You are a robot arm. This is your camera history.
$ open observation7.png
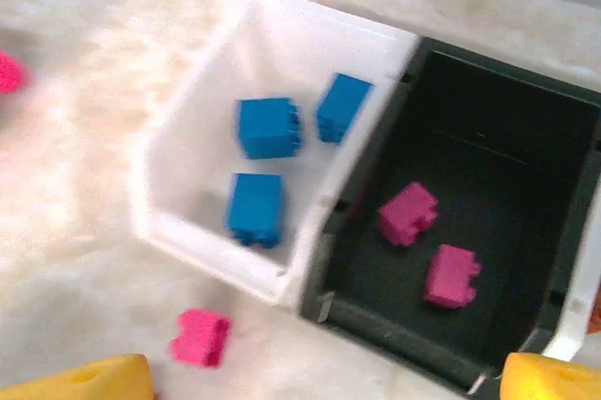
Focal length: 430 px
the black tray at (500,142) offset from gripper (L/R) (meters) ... 0.120 right
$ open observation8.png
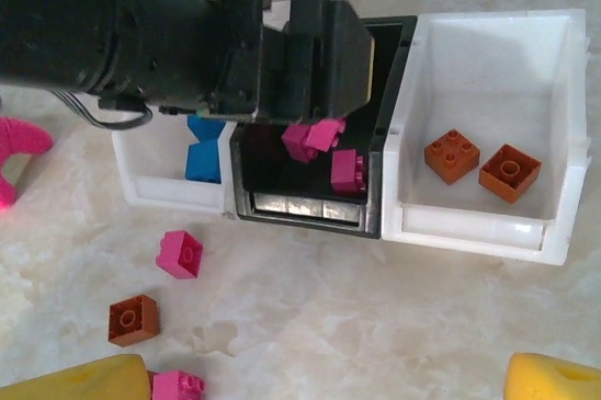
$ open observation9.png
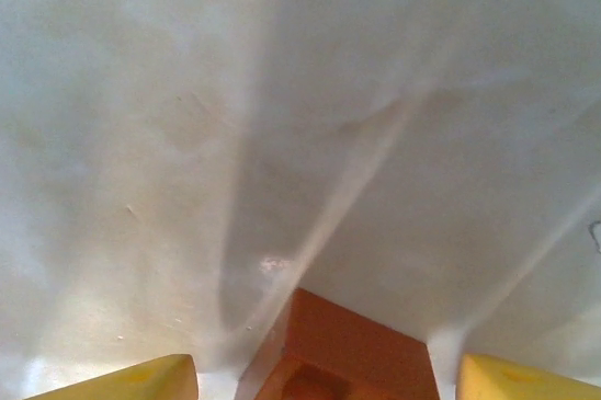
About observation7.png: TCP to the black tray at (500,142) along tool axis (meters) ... 0.216
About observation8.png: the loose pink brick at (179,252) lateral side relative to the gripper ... left
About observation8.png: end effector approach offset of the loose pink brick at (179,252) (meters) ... 0.234
